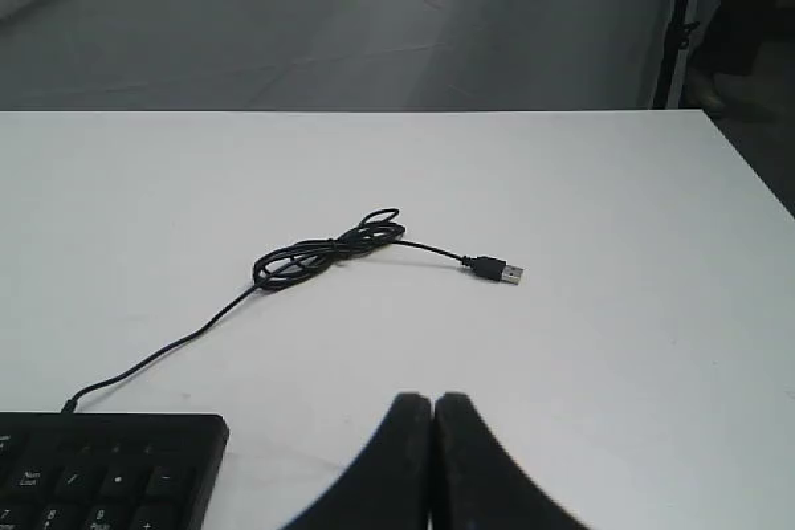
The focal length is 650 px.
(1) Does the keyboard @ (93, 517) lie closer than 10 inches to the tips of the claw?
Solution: yes
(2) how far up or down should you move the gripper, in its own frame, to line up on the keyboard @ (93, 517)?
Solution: down: 3.7 inches
